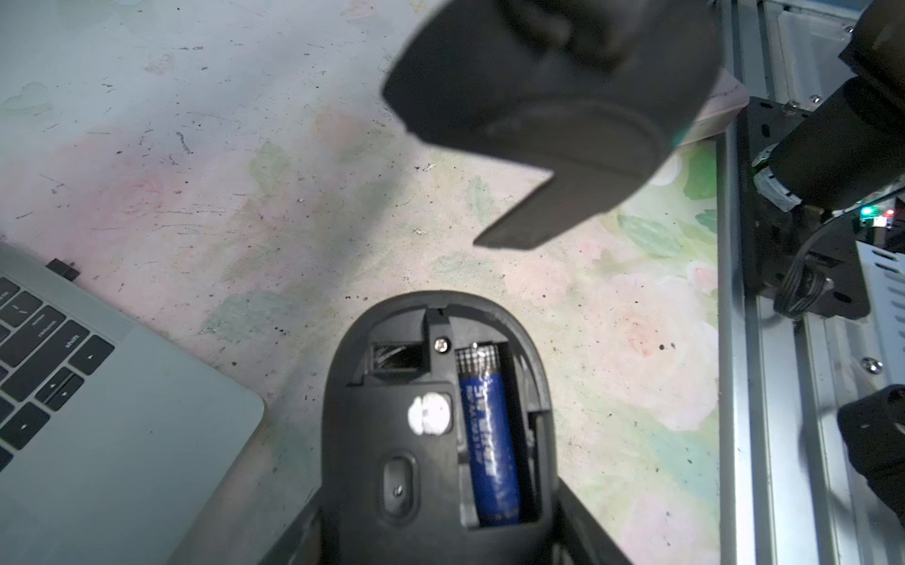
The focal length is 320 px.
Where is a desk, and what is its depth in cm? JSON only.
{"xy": [246, 170], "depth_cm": 23.1}
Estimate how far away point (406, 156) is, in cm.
24.6
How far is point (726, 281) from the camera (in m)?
0.215
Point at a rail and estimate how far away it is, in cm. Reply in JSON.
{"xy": [734, 366], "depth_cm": 19.0}
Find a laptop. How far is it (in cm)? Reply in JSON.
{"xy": [123, 441], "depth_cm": 15.3}
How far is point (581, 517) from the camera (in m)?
0.069
